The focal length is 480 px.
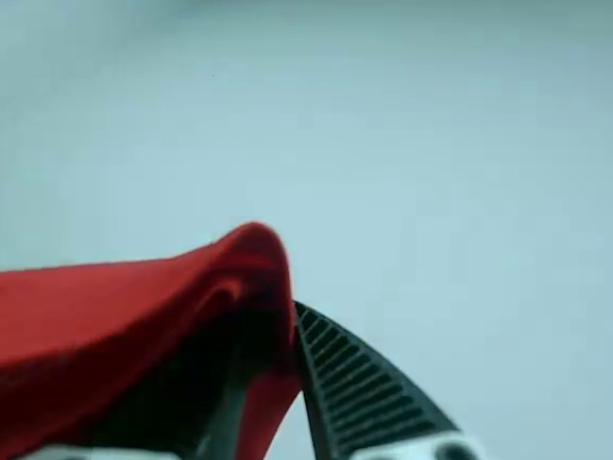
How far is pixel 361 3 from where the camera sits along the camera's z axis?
801 millimetres

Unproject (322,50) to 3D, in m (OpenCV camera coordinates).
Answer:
(0.025, -0.281, 0.760)

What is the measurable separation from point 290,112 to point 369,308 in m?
0.324

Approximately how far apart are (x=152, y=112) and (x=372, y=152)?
35.4 cm

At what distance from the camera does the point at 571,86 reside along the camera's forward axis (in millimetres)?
631

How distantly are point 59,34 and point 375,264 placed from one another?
27.24 inches

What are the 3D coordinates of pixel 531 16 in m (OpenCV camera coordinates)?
(0.332, -0.315, 0.715)

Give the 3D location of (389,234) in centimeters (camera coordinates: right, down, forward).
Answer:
(9.8, 0.5, 56.7)

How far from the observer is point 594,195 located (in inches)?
21.43

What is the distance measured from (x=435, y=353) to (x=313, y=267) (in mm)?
164

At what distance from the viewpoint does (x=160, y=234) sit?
62.8 cm

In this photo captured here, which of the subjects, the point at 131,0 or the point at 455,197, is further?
the point at 131,0

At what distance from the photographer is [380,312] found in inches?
20.43

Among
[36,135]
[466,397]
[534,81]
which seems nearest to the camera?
[466,397]

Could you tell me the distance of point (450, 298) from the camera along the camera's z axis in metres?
0.513

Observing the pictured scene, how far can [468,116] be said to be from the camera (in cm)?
63.7

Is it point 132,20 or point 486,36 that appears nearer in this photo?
point 486,36

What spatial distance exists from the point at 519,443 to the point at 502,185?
0.929 feet

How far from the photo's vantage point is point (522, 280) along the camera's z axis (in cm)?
50.9

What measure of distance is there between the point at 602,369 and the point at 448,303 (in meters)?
0.149

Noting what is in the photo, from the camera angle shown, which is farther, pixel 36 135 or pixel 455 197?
pixel 36 135

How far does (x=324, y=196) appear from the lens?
2.009 ft

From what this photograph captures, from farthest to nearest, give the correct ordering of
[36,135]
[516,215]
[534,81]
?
[36,135]
[534,81]
[516,215]
